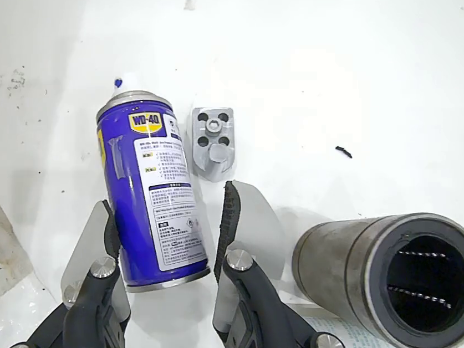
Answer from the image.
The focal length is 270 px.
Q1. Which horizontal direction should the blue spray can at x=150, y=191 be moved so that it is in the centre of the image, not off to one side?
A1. Right.

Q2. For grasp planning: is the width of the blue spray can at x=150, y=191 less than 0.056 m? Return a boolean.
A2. True

